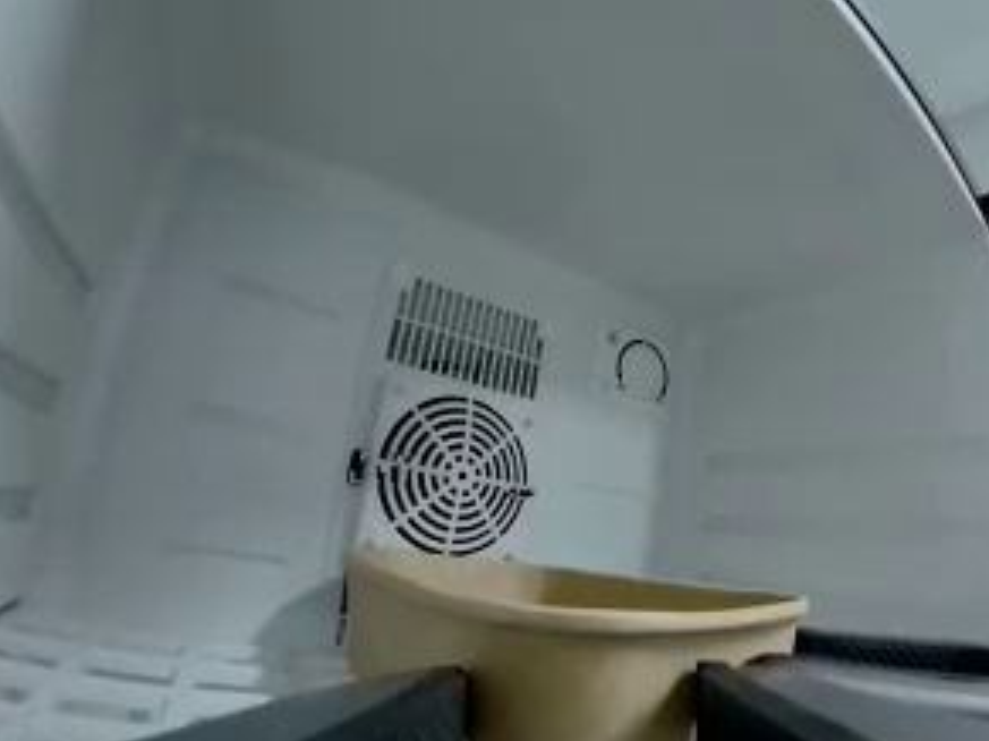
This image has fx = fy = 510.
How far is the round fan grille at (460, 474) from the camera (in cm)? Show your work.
Real span ≈ 7.7 cm
Opposite edges: (380, 489), (524, 463)
Span in the image = √((524 - 380)² + (489 - 463)²) = 146 px
Depth = focal length × real span / span in the image = 510 × 7.7 / 146 = 26.9 cm
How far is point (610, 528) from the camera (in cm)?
31.4
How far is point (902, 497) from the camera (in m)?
0.234
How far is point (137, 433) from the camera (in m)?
0.175
